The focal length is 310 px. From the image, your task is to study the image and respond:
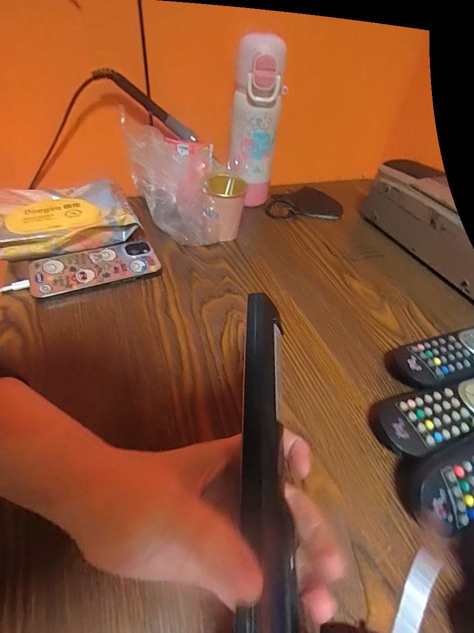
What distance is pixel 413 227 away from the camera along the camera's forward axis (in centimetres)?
44.7

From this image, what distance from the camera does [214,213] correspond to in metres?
0.424

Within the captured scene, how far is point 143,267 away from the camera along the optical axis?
393mm

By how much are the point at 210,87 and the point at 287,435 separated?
767 mm

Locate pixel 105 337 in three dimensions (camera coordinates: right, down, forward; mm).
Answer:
(-136, 22, 320)

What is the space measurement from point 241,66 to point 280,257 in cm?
24.5

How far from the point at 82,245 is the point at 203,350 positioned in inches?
9.12

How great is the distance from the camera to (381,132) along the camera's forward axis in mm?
639

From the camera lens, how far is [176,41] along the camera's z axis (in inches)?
16.66

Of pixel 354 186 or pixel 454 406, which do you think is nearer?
pixel 454 406

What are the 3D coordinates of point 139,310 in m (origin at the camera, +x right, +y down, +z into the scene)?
(-0.112, -0.007, 0.353)

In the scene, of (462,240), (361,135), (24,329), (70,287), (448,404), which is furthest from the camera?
(361,135)

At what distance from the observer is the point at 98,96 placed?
430mm

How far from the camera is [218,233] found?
0.448 m

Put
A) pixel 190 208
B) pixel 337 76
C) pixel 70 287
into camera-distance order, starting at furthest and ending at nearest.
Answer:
1. pixel 337 76
2. pixel 190 208
3. pixel 70 287

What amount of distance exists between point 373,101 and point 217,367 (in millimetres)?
606

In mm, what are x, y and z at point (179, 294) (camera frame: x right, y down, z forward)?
(-70, -27, 375)

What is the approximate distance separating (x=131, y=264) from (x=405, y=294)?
35.8 cm

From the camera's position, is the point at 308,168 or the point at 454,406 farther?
the point at 308,168

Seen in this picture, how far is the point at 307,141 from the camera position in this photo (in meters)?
0.624

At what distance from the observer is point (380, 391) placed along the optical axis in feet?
0.980

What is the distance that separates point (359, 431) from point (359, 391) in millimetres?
42

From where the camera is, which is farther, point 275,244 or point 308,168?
point 308,168
